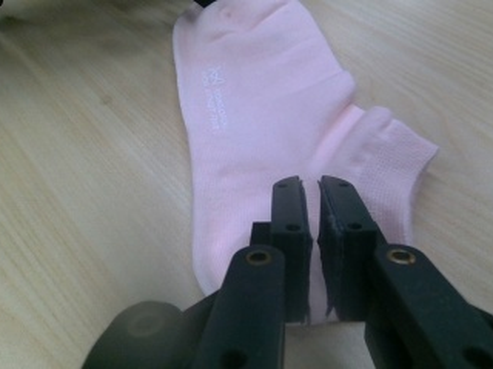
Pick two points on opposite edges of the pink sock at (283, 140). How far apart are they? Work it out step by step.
True size: about 8.6 cm
Opposite edges: (191, 149), (407, 128)
Apparent size = sqrt((407 - 191)^2 + (149 - 128)^2) = 217 px
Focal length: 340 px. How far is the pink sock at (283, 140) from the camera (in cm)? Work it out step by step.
Depth = focal length * true size / apparent size = 340 * 8.6 / 217 = 13.5 cm
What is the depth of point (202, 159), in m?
0.134
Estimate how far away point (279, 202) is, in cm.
8.2
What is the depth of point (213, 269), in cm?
10.6
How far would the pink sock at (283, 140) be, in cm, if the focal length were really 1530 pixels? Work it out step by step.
Depth = focal length * true size / apparent size = 1530 * 8.6 / 217 = 60.6 cm
